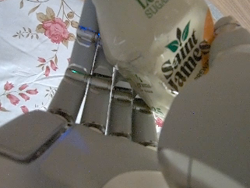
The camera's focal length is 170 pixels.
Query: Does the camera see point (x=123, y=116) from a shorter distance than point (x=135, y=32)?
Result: no
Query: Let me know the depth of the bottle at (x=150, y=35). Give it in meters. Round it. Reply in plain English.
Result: Roughly 0.09 meters.
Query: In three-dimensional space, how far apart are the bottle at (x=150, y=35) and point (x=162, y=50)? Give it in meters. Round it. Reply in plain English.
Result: I'd say 0.01 meters.
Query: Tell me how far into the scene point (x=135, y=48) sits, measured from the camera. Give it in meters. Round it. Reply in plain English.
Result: 0.09 meters, roughly.
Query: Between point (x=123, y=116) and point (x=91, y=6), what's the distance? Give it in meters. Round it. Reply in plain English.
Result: Estimated: 0.07 meters.
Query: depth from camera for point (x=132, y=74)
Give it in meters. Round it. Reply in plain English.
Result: 0.10 meters.
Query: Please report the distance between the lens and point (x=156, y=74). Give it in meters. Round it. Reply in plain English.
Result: 0.09 meters.
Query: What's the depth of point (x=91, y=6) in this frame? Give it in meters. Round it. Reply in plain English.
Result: 0.11 meters from the camera.
